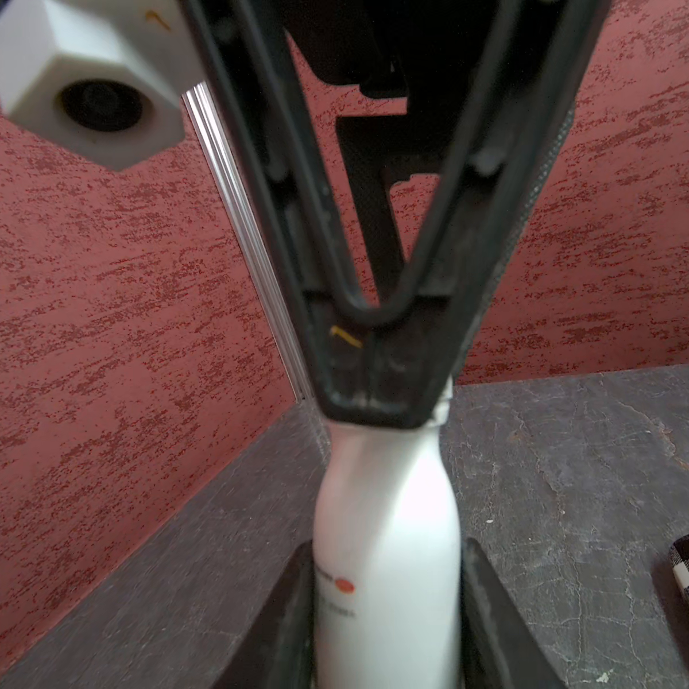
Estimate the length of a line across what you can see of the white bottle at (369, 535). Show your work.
Physical size ≈ 3.1 cm
Endpoints: (313, 535), (460, 535)
Apparent size = 460 - 313 = 147 px
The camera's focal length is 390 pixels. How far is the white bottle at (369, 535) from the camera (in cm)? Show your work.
Depth = focal length × physical size / apparent size = 390 × 3.1 / 147 = 8.2 cm
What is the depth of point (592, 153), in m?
0.512
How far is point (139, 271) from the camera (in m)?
0.566
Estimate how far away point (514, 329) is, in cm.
63.4
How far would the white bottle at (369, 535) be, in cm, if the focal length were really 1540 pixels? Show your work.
Depth = focal length × physical size / apparent size = 1540 × 3.1 / 147 = 32.5 cm
